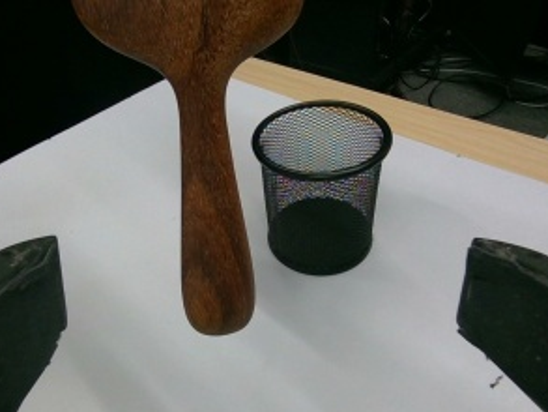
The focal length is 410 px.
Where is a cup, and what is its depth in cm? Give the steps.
Location: (322, 143)
Edges: (322, 102), (322, 274)
Size in the image = 274 − 102 = 172 px
True size ≈ 12.6 cm
Depth = focal length × true size / size in the image = 410 × 12.6 / 172 = 30.0 cm
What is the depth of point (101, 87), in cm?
69.9
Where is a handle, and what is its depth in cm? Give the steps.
Location: (217, 281)
Edges: (210, 83), (219, 334)
Size in the image = √((219 − 210)² + (334 − 83)²) = 251 px
True size ≈ 9.6 cm
Depth = focal length × true size / size in the image = 410 × 9.6 / 251 = 15.7 cm
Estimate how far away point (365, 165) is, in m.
0.237
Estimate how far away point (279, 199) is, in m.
0.272
